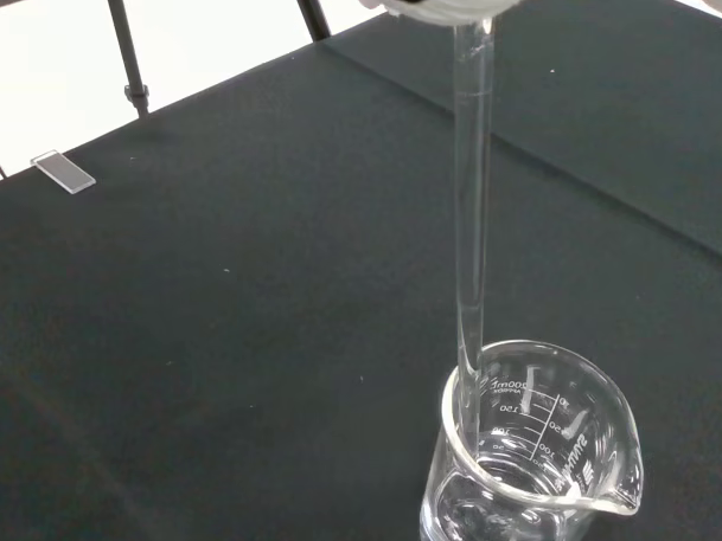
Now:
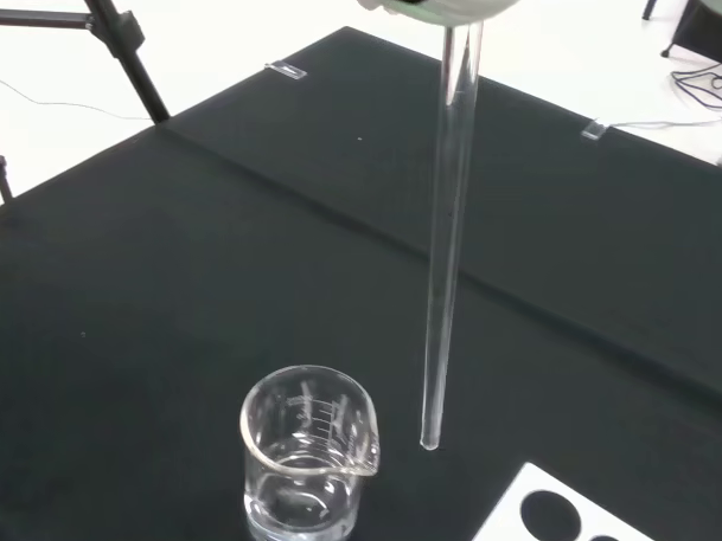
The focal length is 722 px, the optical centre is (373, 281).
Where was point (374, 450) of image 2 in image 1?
[633, 477]
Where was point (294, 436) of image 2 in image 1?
[493, 432]
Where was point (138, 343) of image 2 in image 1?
[288, 290]
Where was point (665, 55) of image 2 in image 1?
out of view
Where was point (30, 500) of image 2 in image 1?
[154, 469]
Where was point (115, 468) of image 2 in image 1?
[257, 441]
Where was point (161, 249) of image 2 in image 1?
[318, 181]
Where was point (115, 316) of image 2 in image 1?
[263, 255]
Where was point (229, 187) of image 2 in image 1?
[397, 117]
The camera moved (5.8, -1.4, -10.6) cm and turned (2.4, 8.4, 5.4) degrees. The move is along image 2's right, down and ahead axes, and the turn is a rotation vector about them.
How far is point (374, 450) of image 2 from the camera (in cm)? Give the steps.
In image 1: (633, 477)
Lens distortion: small
With the camera's turn undone = (633, 477) rotated by (-2.4, -8.4, -5.4) degrees = (539, 481)
Disparity in x = 539 - 374 = 165 px
Pixels from centre = 539 - 373 = 166 px
Depth = (focal length * move right - pixels from centre * move ahead) / disparity = (722 * 5.8 - 166 * (-10.6)) / 165 = (4187.6 - (-1759.6)) / 165 = 5947.2 / 165 = 36.0 cm
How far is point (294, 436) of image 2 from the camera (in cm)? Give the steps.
In image 1: (493, 432)
Lens distortion: small
With the camera's turn undone = (493, 432) rotated by (-2.4, -8.4, -5.4) degrees = (402, 454)
Disparity in x = 402 - 294 = 108 px
Pixels from centre = 402 - 373 = 29 px
Depth = (focal length * move right - pixels from centre * move ahead) / disparity = (722 * 5.8 - 29 * (-10.6)) / 108 = (4187.6 - (-307.4)) / 108 = 4495 / 108 = 41.6 cm
